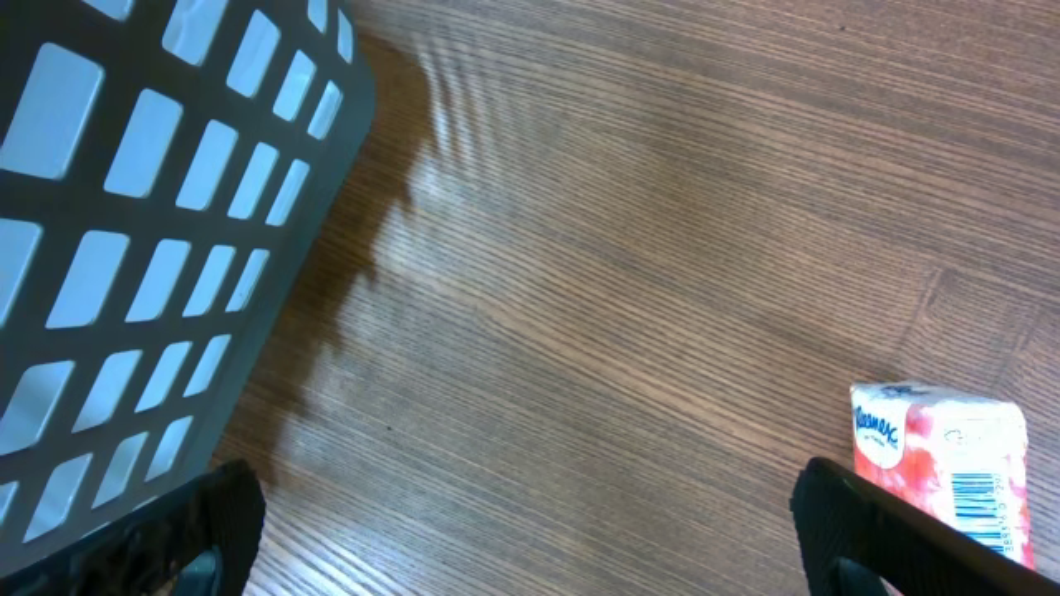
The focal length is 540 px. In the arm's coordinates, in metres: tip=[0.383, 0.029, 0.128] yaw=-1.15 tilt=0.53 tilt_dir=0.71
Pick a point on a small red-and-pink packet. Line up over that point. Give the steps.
Small red-and-pink packet: at (939, 437)
Going straight down, the gripper lands at: (583, 394)
Error right in the image ≈ 0.113 m
Error up in the image ≈ -0.005 m
Image right, in the arm's axes = (cos(yaw), sin(yaw)) = (cos(-1.15), sin(-1.15)) = (0.408, -0.913)
Image up, in the arm's axes = (-sin(yaw), cos(yaw)) = (0.913, 0.408)
Move = error right * image right + error up * image up = 0.113 * (0.408, -0.913) + (-0.005) * (0.913, 0.408) = (0.042, -0.105) m
Target = tip + move = (0.383, 0.029) + (0.042, -0.105) = (0.425, -0.076) m
Distance to move = sqrt(0.042^2 + (-0.105)^2) = 0.113 m
Already lined up (within 0.02 m)? 0.113 >= 0.02, so no
